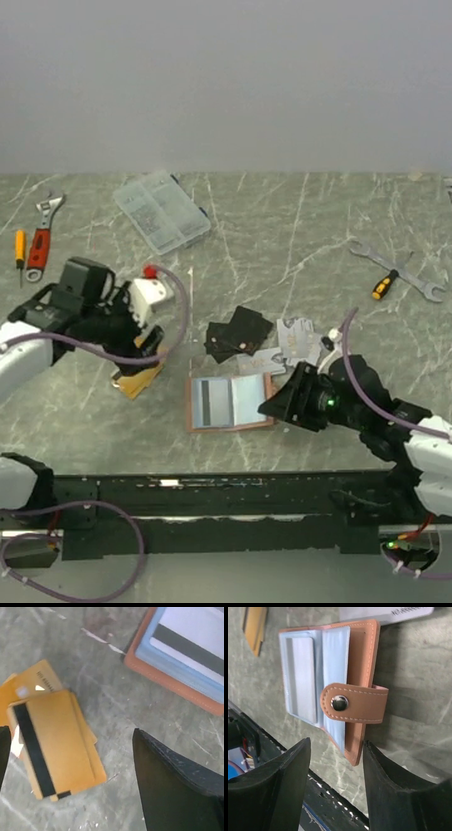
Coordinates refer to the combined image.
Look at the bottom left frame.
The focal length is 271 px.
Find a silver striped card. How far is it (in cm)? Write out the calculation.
Pixel: (202, 638)
Edges: (188, 666), (221, 607)
Size in pixels = sqrt((221 - 188)**2 + (666 - 607)**2) = 68 px
Real size ~ 5.8 cm
Distance = focal length * real size / size in pixels = 271 * 5.8 / 68 = 23.1 cm
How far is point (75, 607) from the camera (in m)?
0.232
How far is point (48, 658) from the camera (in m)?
0.235
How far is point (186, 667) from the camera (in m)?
0.234
